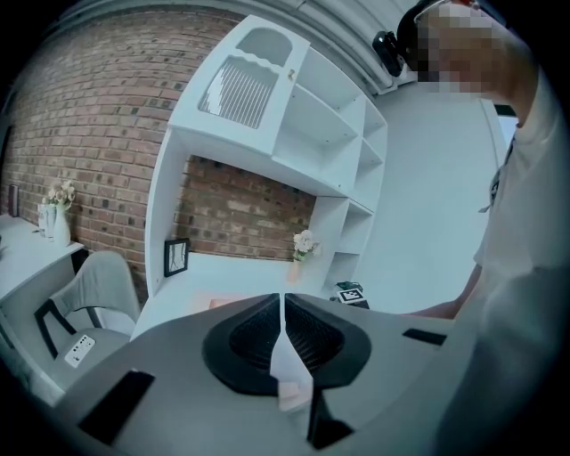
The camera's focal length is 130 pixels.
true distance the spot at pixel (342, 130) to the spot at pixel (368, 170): 35.8 cm
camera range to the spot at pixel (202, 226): 61.7 cm
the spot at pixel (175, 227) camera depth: 55.6 cm
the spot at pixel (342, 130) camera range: 54.4 cm
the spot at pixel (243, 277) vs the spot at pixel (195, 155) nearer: the spot at pixel (195, 155)
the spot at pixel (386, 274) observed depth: 68.2 cm
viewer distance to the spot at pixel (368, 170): 75.6 cm
